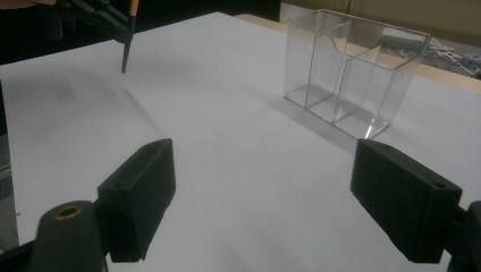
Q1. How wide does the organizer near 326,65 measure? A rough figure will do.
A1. 13 centimetres

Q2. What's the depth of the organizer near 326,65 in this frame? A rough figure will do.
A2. 26 centimetres

